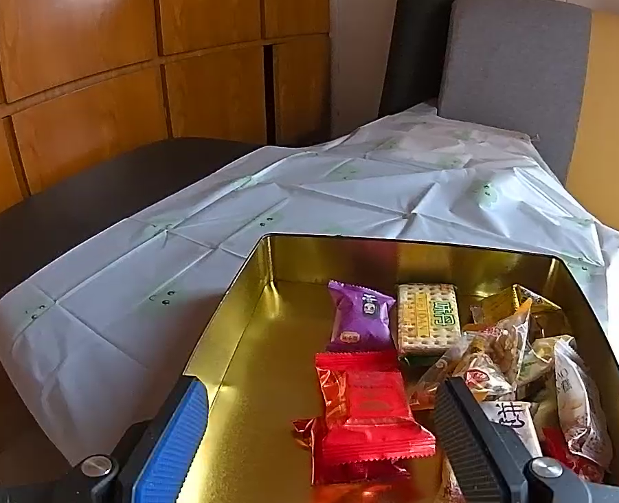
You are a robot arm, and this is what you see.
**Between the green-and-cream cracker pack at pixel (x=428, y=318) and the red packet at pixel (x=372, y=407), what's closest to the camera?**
The red packet.

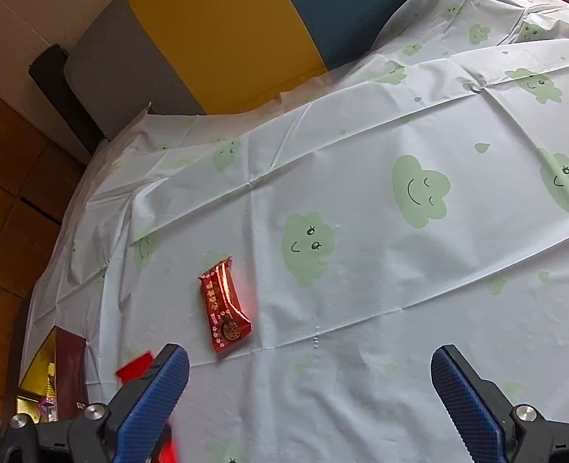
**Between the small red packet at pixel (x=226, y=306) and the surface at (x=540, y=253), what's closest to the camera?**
The surface at (x=540, y=253).

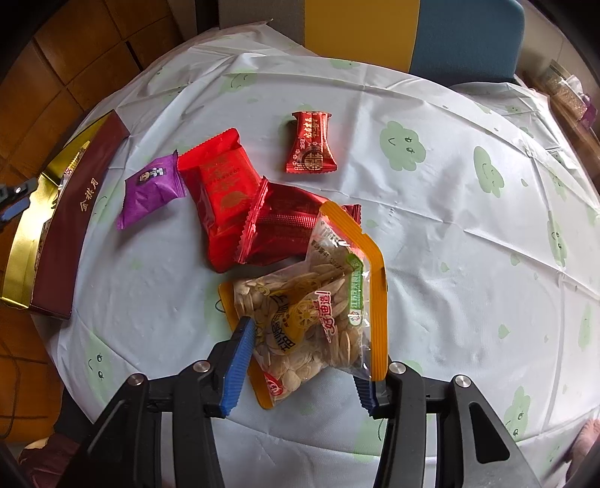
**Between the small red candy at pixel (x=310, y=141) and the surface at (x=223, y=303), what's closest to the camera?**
The surface at (x=223, y=303).

